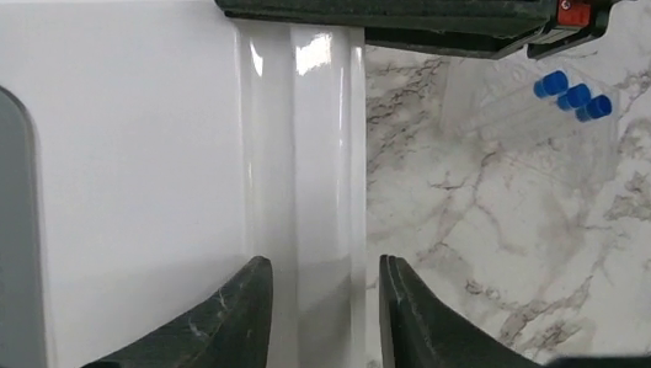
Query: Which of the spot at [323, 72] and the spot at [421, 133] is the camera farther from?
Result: The spot at [421, 133].
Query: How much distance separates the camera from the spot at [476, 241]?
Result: Roughly 35.6 centimeters.
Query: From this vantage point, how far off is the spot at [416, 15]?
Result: Roughly 12.8 centimeters.
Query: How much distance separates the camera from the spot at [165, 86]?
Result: Roughly 14.1 centimeters.
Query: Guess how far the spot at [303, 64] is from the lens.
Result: Roughly 14.1 centimeters.
